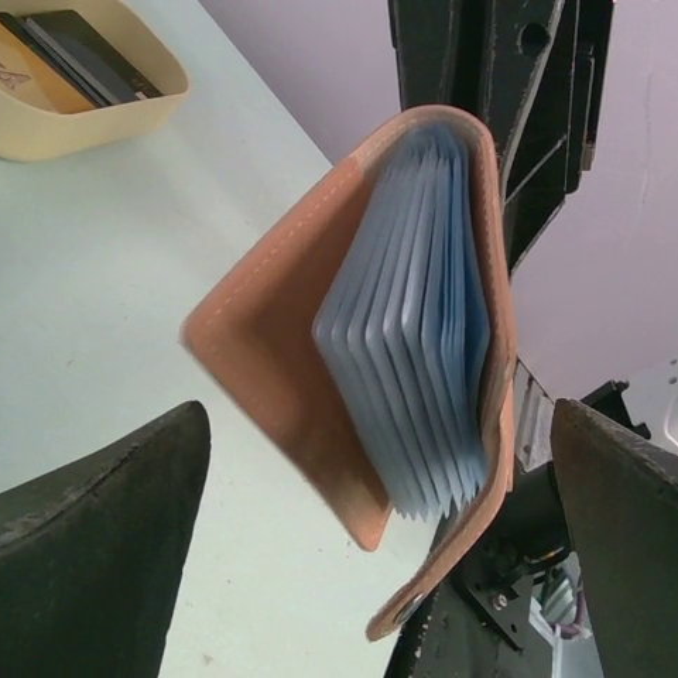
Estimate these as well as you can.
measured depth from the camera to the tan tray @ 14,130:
30.8 centimeters
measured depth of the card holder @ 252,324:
12.9 centimeters
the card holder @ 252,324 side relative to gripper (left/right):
Left
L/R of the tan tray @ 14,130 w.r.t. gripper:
Left
